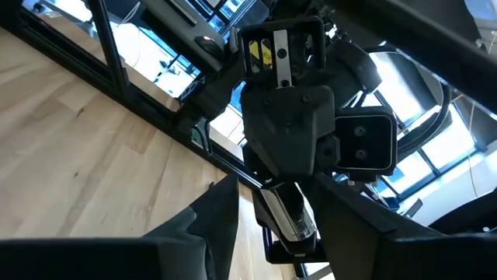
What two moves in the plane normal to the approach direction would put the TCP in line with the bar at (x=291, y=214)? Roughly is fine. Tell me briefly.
It needs 1 centimetre right and 2 centimetres down.
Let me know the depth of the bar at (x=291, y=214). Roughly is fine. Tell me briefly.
12 centimetres from the camera.
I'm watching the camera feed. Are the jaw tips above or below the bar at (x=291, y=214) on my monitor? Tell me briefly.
The jaw tips appear above the bar at (x=291, y=214) in the image.
